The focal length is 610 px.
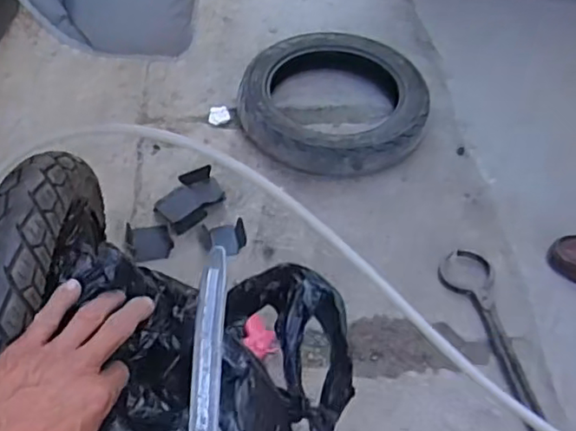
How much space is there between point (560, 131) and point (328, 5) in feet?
2.14

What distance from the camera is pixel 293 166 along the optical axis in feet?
3.87

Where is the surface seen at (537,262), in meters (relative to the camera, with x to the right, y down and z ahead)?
(0.432, 0.081, 1.089)

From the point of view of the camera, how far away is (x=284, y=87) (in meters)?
1.39

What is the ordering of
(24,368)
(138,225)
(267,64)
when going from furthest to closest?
1. (267,64)
2. (138,225)
3. (24,368)

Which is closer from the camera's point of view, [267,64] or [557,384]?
[557,384]

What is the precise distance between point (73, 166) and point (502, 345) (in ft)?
2.33

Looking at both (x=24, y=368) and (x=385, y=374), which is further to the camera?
(x=385, y=374)

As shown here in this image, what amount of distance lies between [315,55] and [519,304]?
2.373ft

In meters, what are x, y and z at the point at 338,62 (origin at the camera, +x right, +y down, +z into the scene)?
(0.118, -0.357, 1.441)

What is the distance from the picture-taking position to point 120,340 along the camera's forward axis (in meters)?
0.47

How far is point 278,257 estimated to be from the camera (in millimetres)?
1046

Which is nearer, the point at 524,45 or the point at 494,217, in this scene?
the point at 494,217

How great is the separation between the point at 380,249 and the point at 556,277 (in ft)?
0.98

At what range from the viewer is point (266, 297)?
2.021 ft

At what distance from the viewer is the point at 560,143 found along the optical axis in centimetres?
138.5

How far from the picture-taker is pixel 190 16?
1.02 metres

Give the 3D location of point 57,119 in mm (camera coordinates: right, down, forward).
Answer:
(-480, -201, 1257)

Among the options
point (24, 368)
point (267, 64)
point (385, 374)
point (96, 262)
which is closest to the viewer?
point (24, 368)

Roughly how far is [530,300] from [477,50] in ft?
2.62

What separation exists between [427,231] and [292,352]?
1.995ft

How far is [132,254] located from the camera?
103.4 cm

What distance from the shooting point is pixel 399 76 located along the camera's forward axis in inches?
50.91
